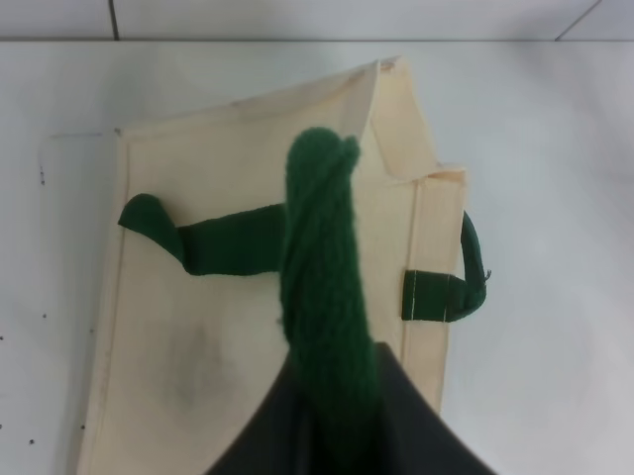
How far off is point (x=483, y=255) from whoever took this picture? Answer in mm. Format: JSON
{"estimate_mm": 530}
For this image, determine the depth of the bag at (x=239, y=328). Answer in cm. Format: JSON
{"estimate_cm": 45.3}
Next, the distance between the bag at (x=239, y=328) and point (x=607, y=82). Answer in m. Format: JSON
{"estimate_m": 0.428}
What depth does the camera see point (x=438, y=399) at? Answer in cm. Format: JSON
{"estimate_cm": 49.0}
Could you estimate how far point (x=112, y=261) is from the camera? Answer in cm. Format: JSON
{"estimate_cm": 46.6}
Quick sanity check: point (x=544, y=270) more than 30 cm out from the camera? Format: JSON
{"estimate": true}
